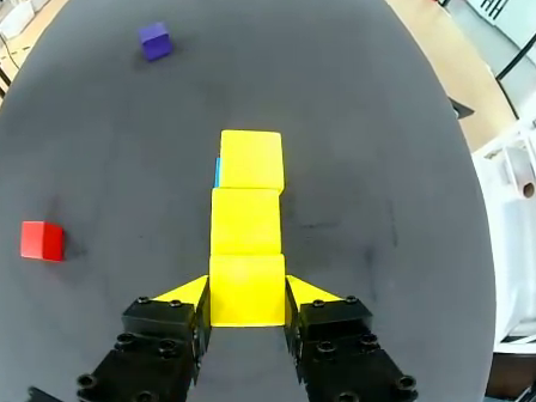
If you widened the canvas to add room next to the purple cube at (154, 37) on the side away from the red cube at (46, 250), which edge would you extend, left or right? right
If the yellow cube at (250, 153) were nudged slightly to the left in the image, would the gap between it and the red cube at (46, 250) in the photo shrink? yes
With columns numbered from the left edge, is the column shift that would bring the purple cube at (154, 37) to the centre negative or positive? positive
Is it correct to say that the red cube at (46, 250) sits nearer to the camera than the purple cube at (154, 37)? yes
